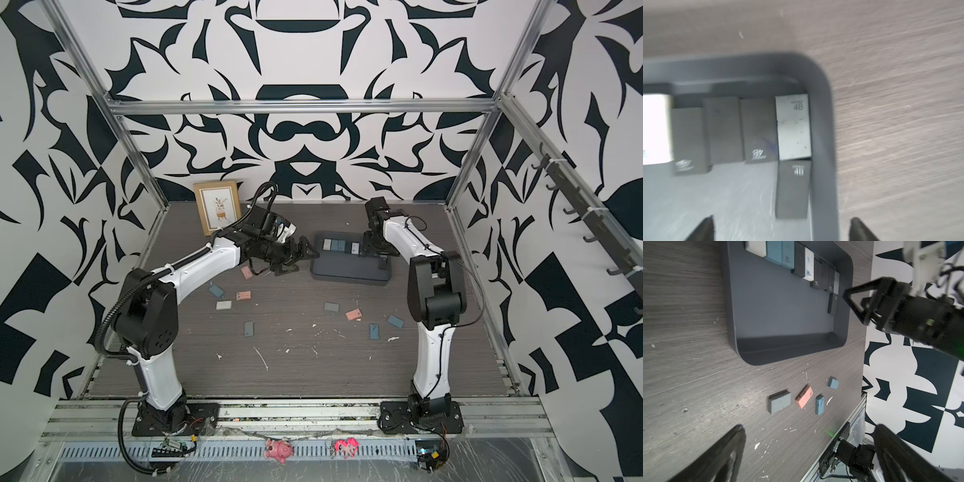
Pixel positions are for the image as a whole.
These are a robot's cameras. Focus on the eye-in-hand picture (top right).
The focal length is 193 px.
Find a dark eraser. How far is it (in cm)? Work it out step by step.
Position in the image: (791, 191)
Edges: (791, 219), (794, 160)
Apparent span = √((794 - 791)² + (219 - 160)²) = 59 px
Physical span ≈ 4.7 cm
Distance = focal length · physical span / apparent span = 193 · 4.7 / 59 = 15.4 cm
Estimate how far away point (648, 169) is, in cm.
14.4
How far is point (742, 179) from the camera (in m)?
0.15
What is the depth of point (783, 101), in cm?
14.6
